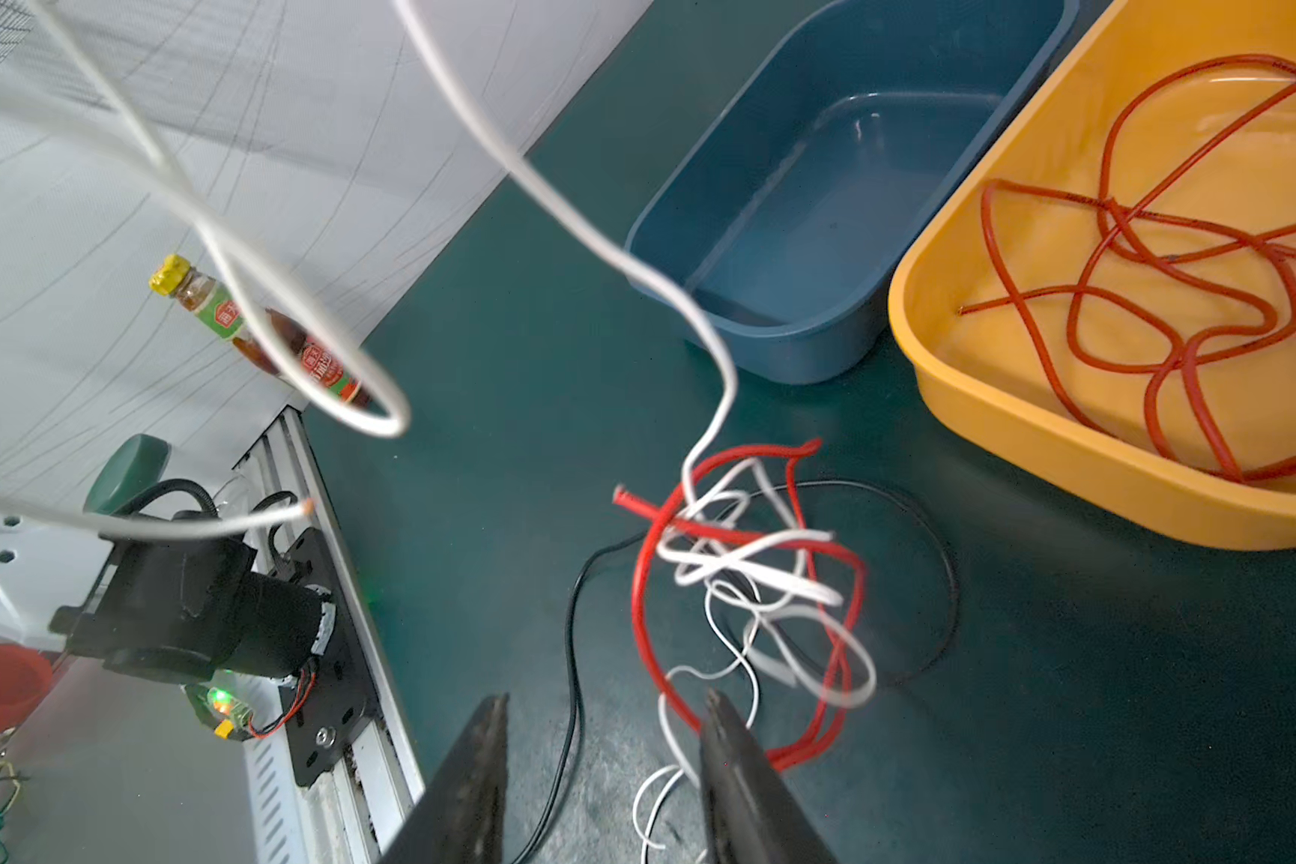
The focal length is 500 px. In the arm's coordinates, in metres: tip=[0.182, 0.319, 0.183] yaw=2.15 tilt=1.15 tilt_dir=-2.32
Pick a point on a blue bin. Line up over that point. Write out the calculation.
Blue bin: pixel (830, 156)
Going straight down, the gripper lands at: (786, 774)
Error right in the picture ~ 0.110 m
Error up in the picture ~ 0.345 m
Picture right, in the arm's axes = (cos(yaw), sin(yaw)) = (cos(2.15), sin(2.15)) = (-0.547, 0.837)
Picture up, in the arm's axes = (-sin(yaw), cos(yaw)) = (-0.837, -0.547)
Move = error right * picture right + error up * picture up = 0.110 * (-0.547, 0.837) + 0.345 * (-0.837, -0.547) = (-0.349, -0.097) m
New position = tip + move = (0.182, 0.319) + (-0.349, -0.097) = (-0.167, 0.222) m
Length of the move = sqrt((-0.349)**2 + (-0.097)**2) = 0.362 m
Lined up before the move (within 0.02 m)? 0.362 >= 0.02, so no
